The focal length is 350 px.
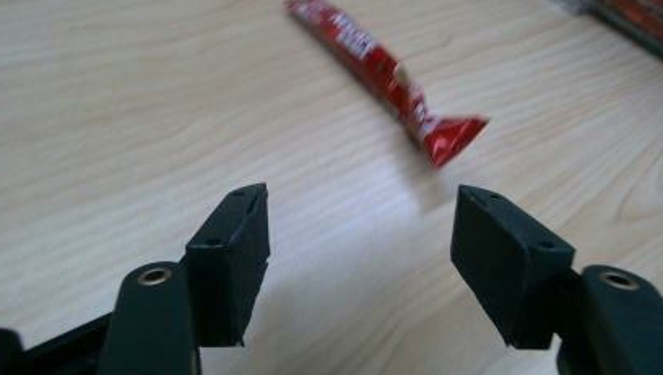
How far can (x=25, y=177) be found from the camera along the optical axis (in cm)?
13.4

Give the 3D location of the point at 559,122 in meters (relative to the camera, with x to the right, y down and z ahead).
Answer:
(0.117, -0.033, 0.181)

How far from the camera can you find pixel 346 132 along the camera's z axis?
0.163m

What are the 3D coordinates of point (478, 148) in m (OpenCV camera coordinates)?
(0.069, -0.018, 0.166)

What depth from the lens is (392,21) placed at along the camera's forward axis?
21.9cm

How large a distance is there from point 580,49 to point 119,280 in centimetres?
27.6

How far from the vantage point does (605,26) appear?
24.0 centimetres

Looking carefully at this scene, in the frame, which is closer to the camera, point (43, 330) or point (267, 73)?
point (43, 330)

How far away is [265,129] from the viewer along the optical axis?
15.9 centimetres

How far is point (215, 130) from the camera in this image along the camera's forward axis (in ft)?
0.512

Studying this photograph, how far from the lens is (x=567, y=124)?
0.181m

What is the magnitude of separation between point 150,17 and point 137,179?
0.117m

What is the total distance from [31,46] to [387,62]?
0.595 ft

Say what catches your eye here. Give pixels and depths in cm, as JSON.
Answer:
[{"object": "lone red packet", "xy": [384, 72], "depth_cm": 17.3}]

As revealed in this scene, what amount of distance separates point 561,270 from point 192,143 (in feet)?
0.451

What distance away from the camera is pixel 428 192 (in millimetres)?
149

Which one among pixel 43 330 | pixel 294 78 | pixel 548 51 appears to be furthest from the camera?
pixel 548 51

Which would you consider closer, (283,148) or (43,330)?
(43,330)
